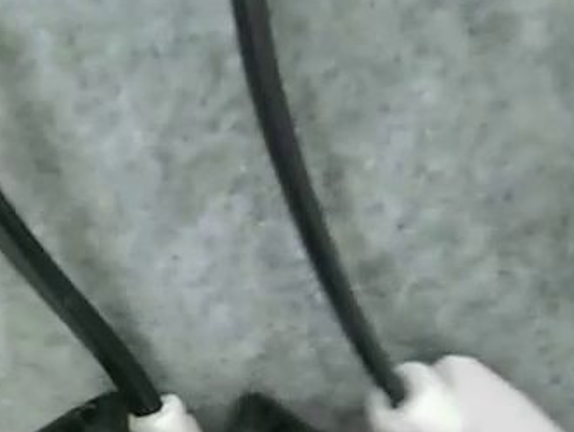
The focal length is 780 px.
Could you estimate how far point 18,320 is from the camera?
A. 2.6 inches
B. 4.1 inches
B
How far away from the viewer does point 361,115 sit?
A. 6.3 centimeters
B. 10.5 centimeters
B
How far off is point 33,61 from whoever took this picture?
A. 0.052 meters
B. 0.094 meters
B
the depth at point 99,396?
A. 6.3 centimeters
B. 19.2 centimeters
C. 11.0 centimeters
C
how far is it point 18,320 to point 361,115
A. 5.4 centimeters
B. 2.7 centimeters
A
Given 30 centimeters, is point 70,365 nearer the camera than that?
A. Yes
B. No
A
